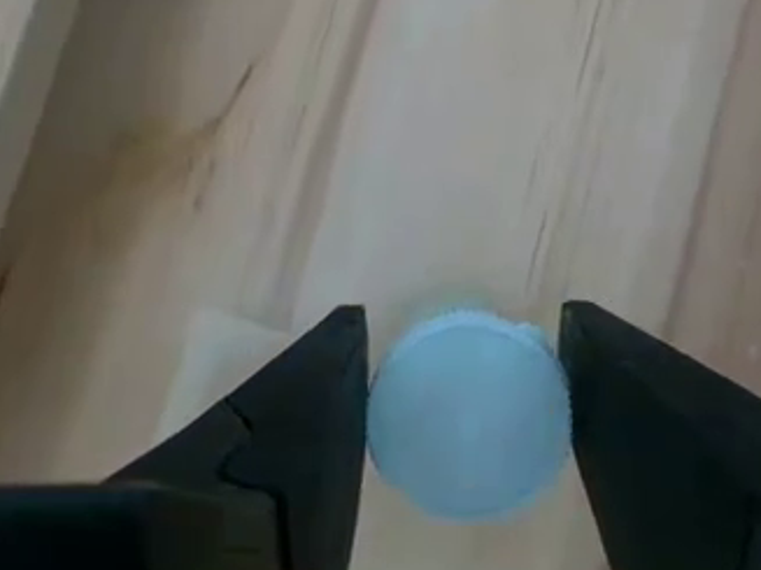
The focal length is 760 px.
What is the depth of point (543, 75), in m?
0.159
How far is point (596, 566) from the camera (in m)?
0.147
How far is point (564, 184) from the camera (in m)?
0.156
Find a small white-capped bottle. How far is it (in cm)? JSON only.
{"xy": [461, 422], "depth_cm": 9.2}
